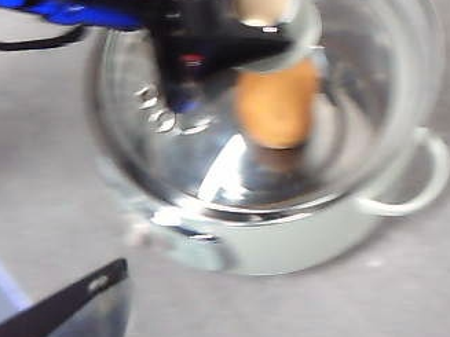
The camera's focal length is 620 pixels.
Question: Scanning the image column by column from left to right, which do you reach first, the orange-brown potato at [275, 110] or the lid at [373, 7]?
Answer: the orange-brown potato

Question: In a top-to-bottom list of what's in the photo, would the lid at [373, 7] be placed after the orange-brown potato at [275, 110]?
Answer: no

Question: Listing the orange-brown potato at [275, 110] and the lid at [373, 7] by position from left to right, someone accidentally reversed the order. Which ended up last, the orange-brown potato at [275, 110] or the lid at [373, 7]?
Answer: the orange-brown potato

